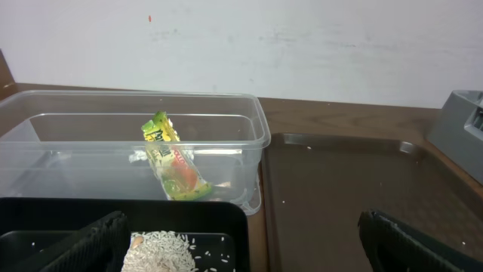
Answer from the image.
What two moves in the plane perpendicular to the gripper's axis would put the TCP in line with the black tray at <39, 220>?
216 millimeters left, then 121 millimeters down
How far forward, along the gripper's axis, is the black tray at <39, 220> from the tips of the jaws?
121 millimeters
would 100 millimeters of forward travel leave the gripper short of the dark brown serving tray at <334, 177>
Yep
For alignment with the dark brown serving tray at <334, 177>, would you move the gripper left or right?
Right
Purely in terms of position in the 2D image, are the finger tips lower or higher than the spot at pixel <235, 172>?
Lower
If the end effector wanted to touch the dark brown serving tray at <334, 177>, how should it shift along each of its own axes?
137 millimeters right, then 145 millimeters down, then 233 millimeters forward
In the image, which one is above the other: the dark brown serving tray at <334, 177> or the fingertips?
The dark brown serving tray at <334, 177>
